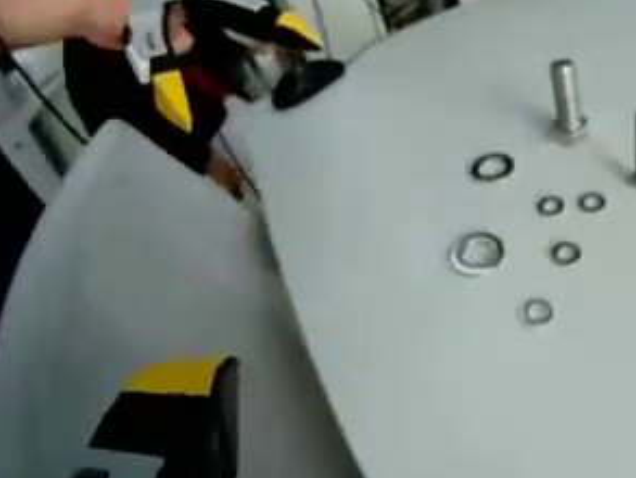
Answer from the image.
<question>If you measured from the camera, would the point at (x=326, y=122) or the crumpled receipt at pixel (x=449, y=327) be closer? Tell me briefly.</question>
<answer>This photo doesn't show any crumpled receipt.</answer>
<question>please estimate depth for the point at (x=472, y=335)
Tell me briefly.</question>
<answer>Looks like 24.8 centimetres.</answer>
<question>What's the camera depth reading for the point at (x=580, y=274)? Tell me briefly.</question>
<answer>The depth is 23.8 centimetres.</answer>
